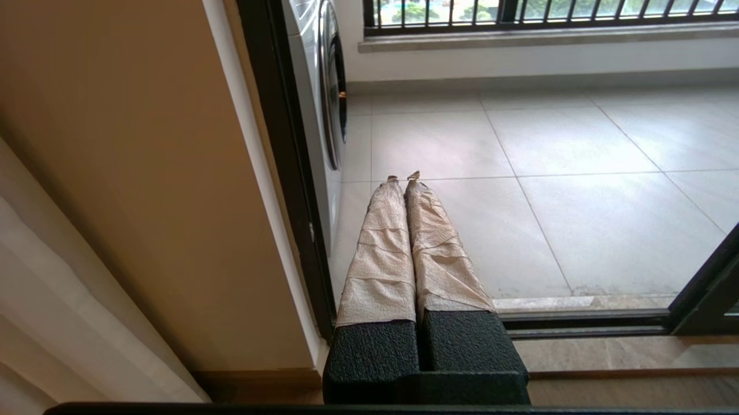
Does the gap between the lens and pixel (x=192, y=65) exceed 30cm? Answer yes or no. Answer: yes
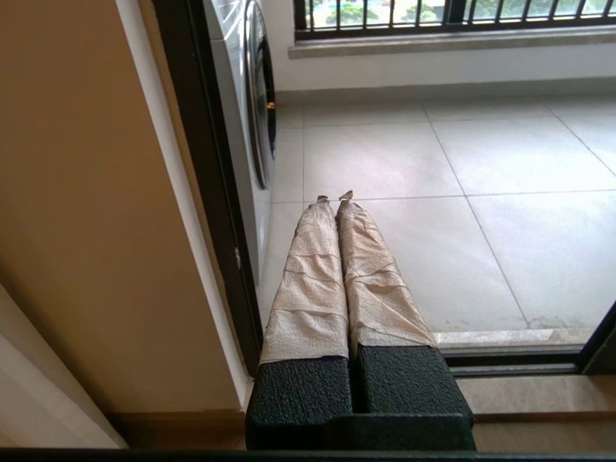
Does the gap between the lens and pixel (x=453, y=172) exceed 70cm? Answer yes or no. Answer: yes
